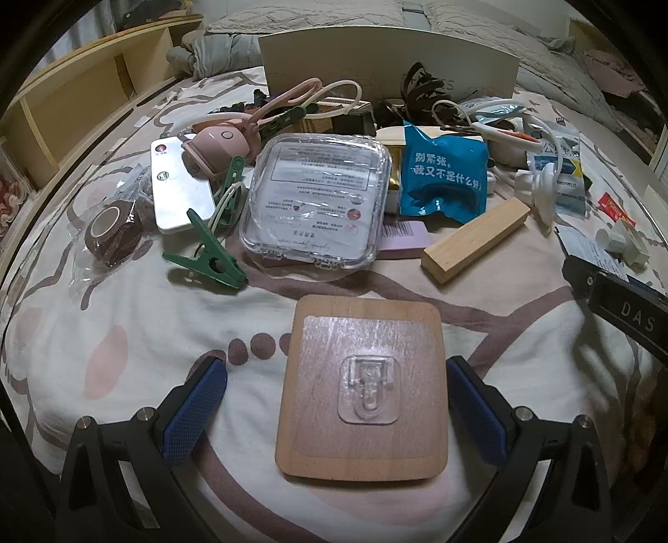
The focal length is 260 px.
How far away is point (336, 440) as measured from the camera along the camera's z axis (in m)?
0.077

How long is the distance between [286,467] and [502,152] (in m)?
0.273

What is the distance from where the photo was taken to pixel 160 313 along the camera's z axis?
0.116 meters

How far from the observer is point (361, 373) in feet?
0.292

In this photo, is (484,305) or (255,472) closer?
(255,472)

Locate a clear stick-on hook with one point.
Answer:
(362,390)

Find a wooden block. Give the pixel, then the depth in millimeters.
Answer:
(475,237), 124 millimeters

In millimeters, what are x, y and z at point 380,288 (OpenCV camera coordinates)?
(24, 1, 124)

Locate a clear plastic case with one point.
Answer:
(317, 208)

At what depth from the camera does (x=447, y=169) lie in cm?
13.2

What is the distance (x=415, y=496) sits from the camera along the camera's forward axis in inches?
2.73

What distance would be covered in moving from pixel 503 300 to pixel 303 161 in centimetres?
13.1

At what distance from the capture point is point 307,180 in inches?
5.03

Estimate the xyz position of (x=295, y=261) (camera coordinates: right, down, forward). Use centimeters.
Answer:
(-1.9, -1.3, 13.2)

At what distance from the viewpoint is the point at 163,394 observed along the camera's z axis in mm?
92

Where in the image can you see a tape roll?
(111, 230)

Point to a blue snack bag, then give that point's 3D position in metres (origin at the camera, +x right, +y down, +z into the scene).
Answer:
(443, 178), at (0.067, -0.064, 0.133)

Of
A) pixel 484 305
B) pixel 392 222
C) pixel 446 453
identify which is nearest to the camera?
pixel 446 453

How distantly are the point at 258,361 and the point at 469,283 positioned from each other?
4.34 inches

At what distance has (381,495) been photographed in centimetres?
7.1

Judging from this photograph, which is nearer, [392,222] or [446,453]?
[446,453]

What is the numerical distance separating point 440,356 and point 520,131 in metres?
0.229
